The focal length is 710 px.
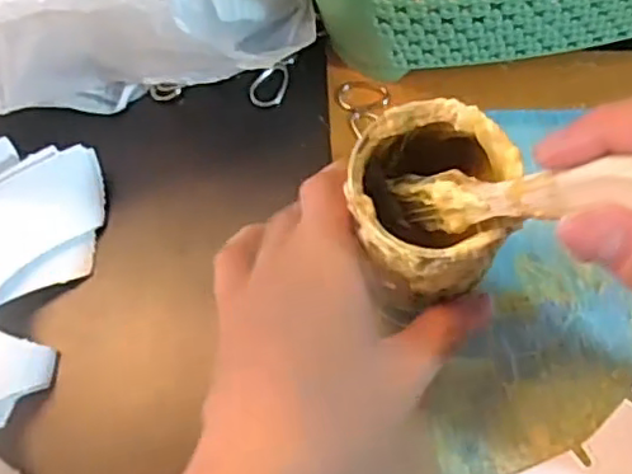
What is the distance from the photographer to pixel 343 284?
292mm

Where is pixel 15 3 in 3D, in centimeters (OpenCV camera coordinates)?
(-11.5, -9.3, 30.1)

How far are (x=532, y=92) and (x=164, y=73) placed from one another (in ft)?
0.704

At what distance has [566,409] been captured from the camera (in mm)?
346

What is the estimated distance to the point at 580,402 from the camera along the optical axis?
1.135 feet

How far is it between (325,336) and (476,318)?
6.9cm

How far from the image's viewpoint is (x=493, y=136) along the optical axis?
0.268m

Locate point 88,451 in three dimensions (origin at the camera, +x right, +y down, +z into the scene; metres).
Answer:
(-0.108, 0.105, 0.380)

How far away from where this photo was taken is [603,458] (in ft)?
1.085

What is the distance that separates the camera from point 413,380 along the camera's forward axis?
285 mm

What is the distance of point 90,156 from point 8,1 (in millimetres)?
115

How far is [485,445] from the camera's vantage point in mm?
345

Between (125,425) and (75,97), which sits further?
(75,97)

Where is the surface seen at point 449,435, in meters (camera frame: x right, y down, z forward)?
(0.067, 0.096, 0.348)

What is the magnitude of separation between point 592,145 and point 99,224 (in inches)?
11.20

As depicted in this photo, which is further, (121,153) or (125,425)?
(121,153)

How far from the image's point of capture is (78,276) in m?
0.394

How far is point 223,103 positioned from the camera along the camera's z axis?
1.471 feet

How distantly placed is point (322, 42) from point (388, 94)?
54mm
